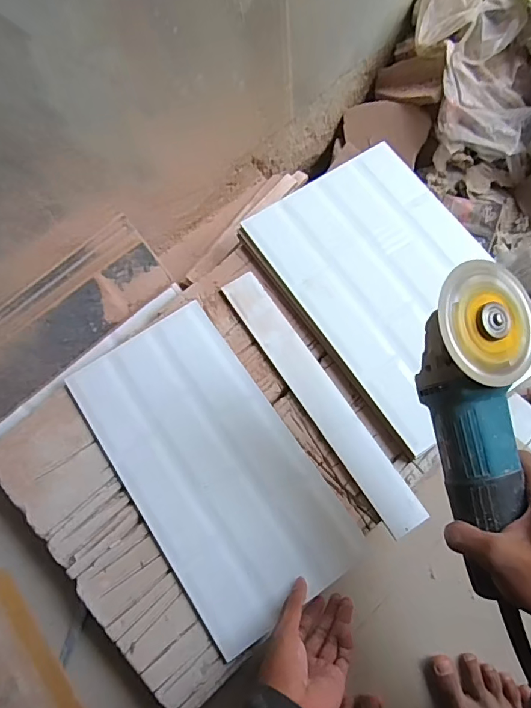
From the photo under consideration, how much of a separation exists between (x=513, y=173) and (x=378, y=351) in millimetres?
432

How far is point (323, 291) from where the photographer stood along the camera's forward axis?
0.61 meters

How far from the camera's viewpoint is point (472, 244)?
0.60 m

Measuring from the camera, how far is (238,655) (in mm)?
462

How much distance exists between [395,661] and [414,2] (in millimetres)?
944

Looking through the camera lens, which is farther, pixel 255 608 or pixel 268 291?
pixel 268 291

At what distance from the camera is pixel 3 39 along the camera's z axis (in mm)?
461

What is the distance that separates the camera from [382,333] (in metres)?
0.57

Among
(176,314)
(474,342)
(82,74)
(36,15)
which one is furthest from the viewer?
(176,314)

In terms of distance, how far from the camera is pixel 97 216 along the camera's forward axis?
25.49 inches

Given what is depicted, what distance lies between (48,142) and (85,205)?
0.09 meters

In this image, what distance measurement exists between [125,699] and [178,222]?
0.66 meters

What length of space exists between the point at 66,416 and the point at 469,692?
588 mm

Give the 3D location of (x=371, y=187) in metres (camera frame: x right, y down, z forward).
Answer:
(0.155, -0.230, 0.668)

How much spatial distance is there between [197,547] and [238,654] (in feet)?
0.40

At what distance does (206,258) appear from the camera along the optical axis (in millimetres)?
742

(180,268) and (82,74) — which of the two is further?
(180,268)

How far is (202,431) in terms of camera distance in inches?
22.50

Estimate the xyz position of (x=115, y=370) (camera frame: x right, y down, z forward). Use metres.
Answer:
(-0.186, 0.026, 0.613)

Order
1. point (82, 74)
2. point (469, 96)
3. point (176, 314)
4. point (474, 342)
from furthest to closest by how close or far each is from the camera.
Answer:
point (469, 96)
point (176, 314)
point (82, 74)
point (474, 342)

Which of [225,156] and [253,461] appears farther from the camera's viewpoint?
[225,156]

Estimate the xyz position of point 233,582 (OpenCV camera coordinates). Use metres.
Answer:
(-0.033, 0.256, 0.491)

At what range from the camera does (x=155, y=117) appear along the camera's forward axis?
61.3 centimetres
